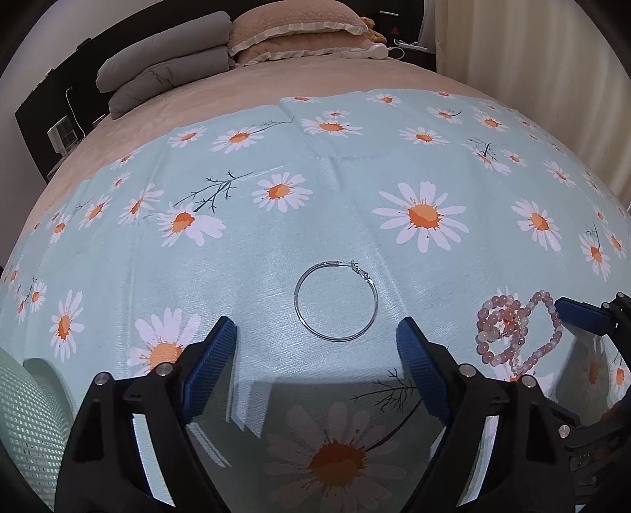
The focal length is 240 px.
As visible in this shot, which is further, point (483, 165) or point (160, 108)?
point (160, 108)

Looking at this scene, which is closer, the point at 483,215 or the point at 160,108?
the point at 483,215

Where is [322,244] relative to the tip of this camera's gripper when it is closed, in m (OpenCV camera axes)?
(0.004, -0.042, 0.012)

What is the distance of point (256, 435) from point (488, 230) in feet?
0.632

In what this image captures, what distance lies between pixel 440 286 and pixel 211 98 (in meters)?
0.570

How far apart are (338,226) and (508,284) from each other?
12.1cm

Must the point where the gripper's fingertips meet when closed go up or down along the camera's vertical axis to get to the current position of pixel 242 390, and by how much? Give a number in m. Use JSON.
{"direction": "down", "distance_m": 0.026}

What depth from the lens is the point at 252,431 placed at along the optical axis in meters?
0.084

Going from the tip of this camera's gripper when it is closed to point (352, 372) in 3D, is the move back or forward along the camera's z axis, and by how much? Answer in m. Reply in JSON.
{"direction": "back", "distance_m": 0.031}

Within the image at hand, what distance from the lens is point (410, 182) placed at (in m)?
0.178

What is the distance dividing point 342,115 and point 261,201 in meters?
0.187

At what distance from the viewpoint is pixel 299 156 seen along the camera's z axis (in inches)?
7.97

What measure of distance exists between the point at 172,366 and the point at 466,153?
0.303m

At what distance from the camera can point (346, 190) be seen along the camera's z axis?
171 millimetres

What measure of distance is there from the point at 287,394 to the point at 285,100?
377 mm

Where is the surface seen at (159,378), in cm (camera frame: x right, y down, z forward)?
(-5.3, 4.1, 6.3)

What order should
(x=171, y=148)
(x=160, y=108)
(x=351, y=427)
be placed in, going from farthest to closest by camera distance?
1. (x=160, y=108)
2. (x=171, y=148)
3. (x=351, y=427)

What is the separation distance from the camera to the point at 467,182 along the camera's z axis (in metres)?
0.180

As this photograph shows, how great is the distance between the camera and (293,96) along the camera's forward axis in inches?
13.45

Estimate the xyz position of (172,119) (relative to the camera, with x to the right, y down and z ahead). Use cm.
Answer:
(-28.7, -27.5, 36.8)

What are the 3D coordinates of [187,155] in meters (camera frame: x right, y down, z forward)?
(-0.144, -0.115, 0.230)

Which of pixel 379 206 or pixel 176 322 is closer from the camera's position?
pixel 176 322

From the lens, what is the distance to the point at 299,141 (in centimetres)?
22.1

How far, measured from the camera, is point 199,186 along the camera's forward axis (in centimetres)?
18.6

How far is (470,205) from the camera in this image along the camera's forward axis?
0.532 feet

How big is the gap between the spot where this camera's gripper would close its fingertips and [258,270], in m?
0.041

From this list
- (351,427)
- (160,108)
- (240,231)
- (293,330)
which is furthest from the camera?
(160,108)
